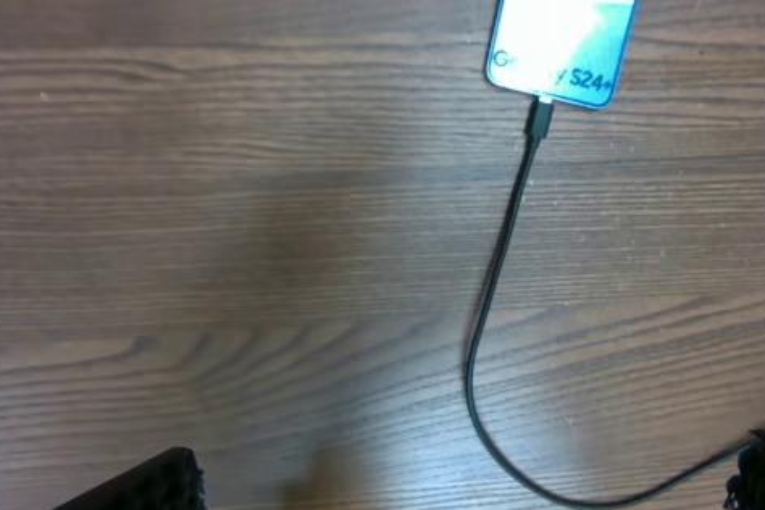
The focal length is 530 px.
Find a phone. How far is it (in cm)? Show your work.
Position in the image: (559, 42)
Endpoints: (494, 27), (623, 56)
Size in the image = sqrt((623 - 494)**2 + (56 - 27)**2) = 132 px
Physical size ~ 7.6 cm
Distance from the camera = focal length * physical size / size in the image = 530 * 7.6 / 132 = 30.5 cm
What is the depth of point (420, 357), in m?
0.337
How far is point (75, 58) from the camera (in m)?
0.277
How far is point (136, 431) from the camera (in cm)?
32.9
